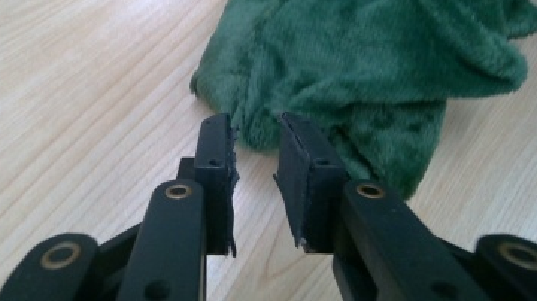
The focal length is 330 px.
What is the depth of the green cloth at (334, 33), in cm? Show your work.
Physical size ≈ 12.7 cm
Edge pixels: (229, 0), (514, 90)
Size in pixels = √((514 − 229)² + (90 − 0)²) = 299 px
Distance from the camera = focal length × physical size / size in pixels = 330 × 12.7 / 299 = 14.0 cm
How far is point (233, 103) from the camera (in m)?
0.141
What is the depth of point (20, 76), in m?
0.200
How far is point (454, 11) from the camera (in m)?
0.126
